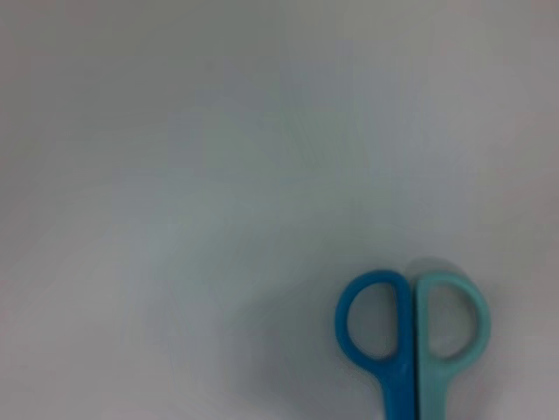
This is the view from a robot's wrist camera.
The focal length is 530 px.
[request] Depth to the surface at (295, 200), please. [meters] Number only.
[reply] 0.187
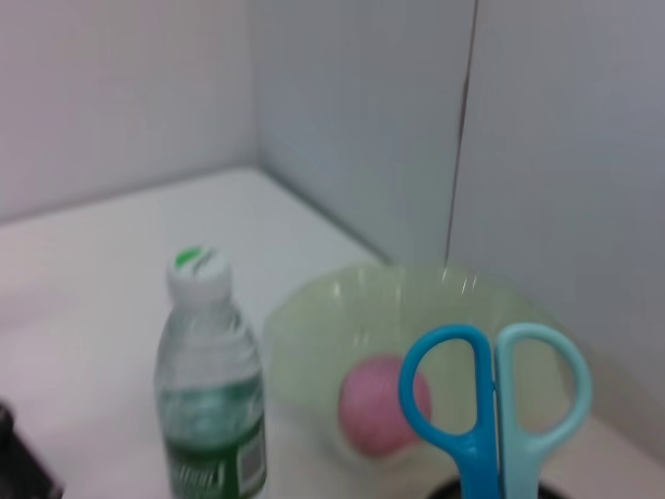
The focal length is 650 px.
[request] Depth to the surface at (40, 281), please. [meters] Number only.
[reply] 0.642
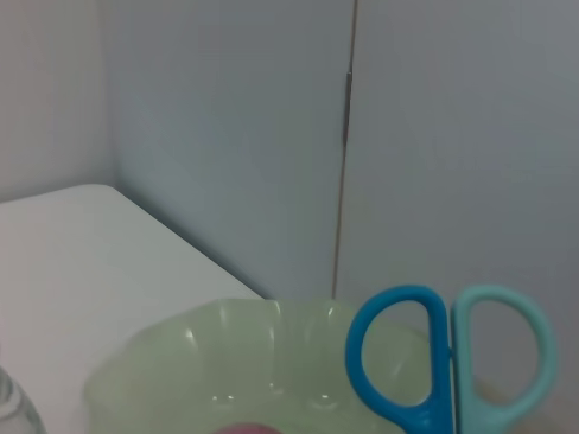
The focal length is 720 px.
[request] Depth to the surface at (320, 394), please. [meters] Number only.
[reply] 0.464
